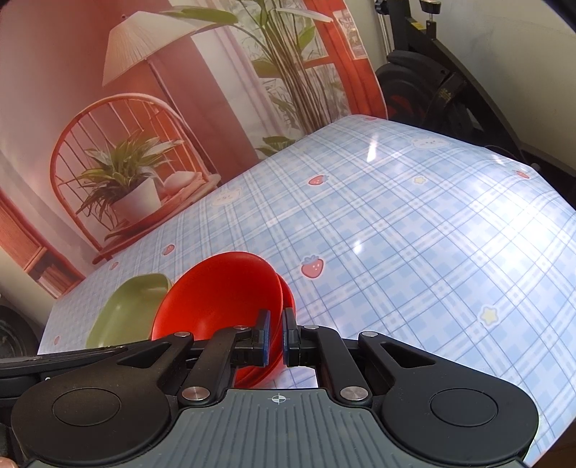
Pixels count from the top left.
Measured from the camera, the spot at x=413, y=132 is 378 mm away.
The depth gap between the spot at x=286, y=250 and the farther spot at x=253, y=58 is 197 mm.
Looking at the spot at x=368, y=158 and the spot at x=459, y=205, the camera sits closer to the spot at x=459, y=205.
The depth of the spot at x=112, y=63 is 409 mm.
